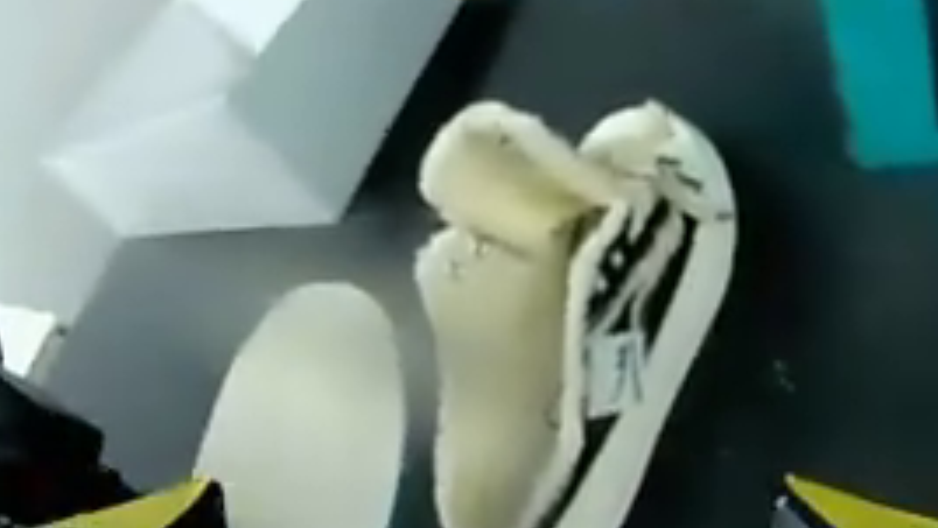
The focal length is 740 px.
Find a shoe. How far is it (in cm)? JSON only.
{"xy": [575, 270], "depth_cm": 29.3}
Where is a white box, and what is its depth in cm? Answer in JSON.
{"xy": [246, 113], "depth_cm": 51.3}
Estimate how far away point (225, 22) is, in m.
0.865
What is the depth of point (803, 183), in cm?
38.9
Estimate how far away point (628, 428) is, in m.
0.319
